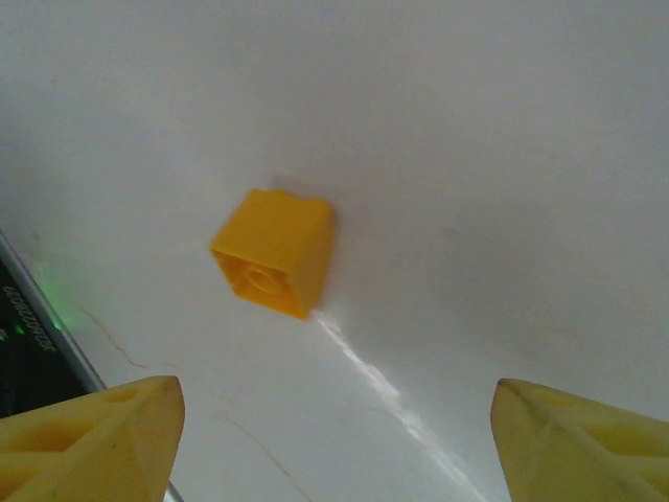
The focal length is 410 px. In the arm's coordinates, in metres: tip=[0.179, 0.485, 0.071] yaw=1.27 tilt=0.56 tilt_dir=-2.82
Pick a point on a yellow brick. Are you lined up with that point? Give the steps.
Yellow brick: at (274, 251)
Spot straight below the gripper: (390, 343)
Error right in the picture ≈ -0.032 m
Error up in the picture ≈ 0.033 m
Picture right, in the arm's axes = (cos(yaw), sin(yaw)) = (cos(1.27), sin(1.27)) = (0.296, 0.955)
Picture up, in the arm's axes = (-sin(yaw), cos(yaw)) = (-0.955, 0.296)
Move = error right × picture right + error up × picture up = -0.032 × (0.296, 0.955) + 0.033 × (-0.955, 0.296) = (-0.041, -0.021) m
New position = tip + move = (0.179, 0.485) + (-0.041, -0.021) = (0.138, 0.464) m
Distance to move = √((-0.041)² + (-0.021)²) = 0.046 m
Lined up (within 0.02 m)? 0.046 ≥ 0.02, so no
